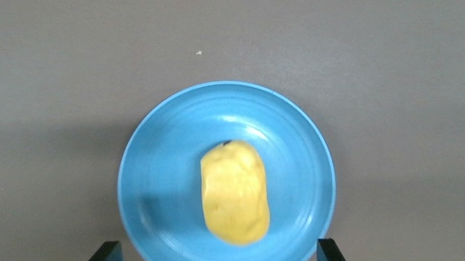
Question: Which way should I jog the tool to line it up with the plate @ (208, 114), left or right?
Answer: left

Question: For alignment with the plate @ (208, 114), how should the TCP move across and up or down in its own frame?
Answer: left by 19 mm, then up by 54 mm

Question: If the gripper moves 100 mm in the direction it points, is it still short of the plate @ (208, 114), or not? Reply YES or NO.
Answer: YES

